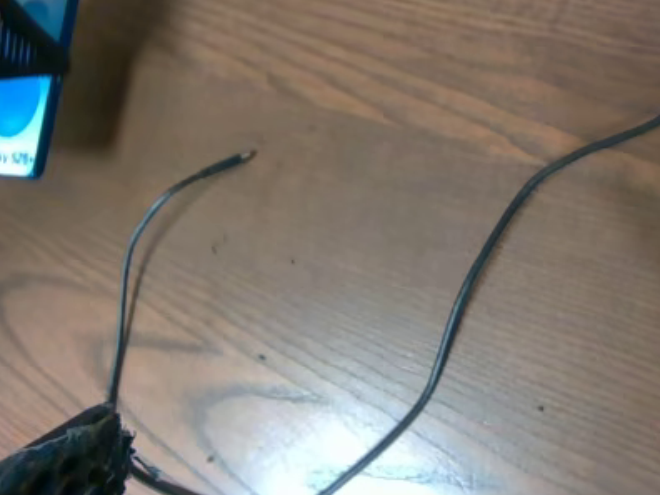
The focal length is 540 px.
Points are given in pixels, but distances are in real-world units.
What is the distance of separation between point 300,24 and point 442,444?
296mm

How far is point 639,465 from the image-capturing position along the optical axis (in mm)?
266

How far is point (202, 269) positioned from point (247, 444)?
120mm

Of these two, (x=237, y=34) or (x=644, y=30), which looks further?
(x=237, y=34)

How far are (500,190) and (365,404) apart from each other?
15.1cm

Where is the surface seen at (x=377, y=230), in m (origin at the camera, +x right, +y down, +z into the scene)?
(0.031, -0.011, 0.340)

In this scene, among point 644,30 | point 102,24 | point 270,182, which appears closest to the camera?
point 644,30

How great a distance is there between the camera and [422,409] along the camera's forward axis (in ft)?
1.024

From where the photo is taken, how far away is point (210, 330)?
1.224 ft

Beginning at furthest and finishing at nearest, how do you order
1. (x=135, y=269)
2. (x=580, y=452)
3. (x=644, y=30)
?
(x=135, y=269), (x=644, y=30), (x=580, y=452)

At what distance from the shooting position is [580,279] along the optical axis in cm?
29.1

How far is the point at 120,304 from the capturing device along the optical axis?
1.297ft

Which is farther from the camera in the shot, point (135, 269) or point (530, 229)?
point (135, 269)

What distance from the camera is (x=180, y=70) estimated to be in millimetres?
419

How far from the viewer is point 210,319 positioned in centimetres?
37.4

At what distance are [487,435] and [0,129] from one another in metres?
0.382

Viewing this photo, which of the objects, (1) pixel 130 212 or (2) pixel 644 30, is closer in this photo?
(2) pixel 644 30

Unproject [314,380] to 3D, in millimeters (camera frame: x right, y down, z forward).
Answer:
(-9, 83, 340)

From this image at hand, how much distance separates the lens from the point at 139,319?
39.7 cm

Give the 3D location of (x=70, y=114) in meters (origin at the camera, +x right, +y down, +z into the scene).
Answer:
(-0.208, -0.108, 0.454)

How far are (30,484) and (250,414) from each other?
0.943 feet

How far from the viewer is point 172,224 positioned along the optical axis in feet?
1.308

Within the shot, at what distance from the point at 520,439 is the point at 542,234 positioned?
0.377 ft
